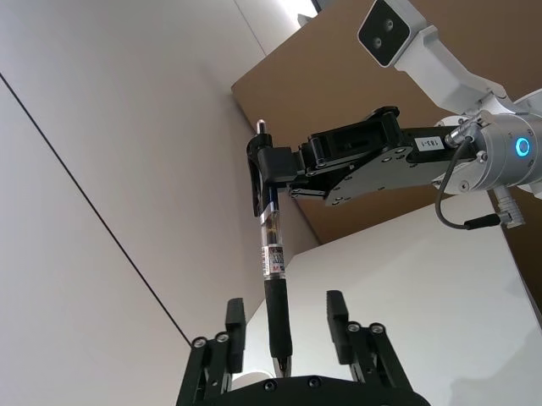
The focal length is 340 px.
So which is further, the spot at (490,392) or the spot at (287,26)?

The spot at (287,26)

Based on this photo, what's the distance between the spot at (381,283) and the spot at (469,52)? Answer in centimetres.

51.5cm

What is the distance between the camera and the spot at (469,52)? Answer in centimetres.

69.1cm

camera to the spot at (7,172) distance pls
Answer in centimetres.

46.9cm

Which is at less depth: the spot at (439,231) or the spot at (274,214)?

The spot at (274,214)

